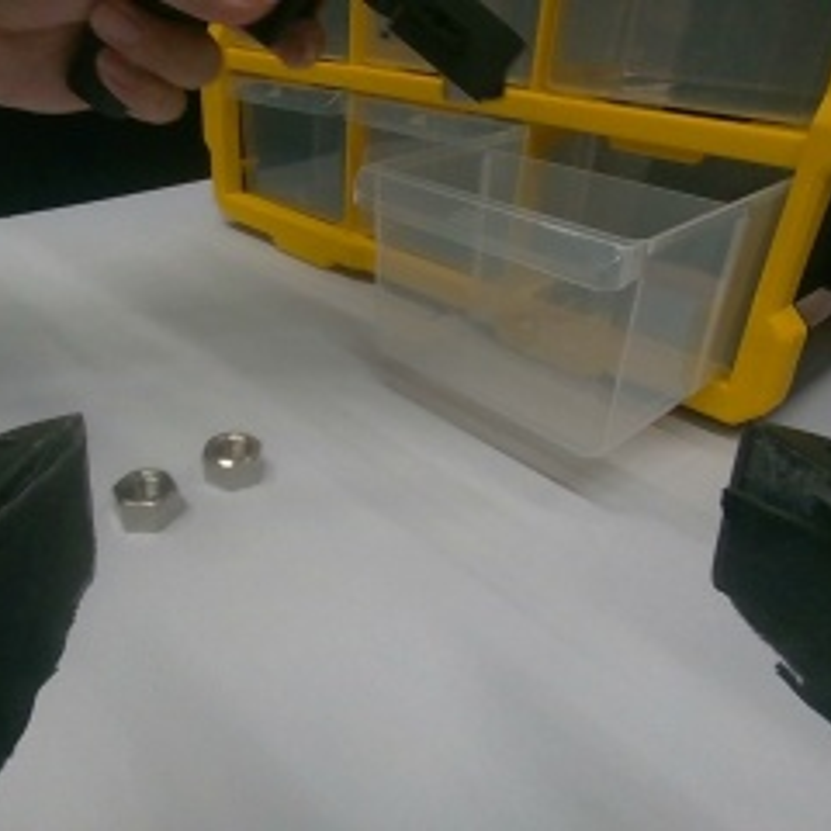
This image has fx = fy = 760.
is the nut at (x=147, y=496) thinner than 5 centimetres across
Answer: yep
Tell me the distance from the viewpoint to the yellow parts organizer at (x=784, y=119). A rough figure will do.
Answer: 27 centimetres
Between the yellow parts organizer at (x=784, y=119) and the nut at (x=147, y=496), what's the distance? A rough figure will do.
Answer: 27 centimetres
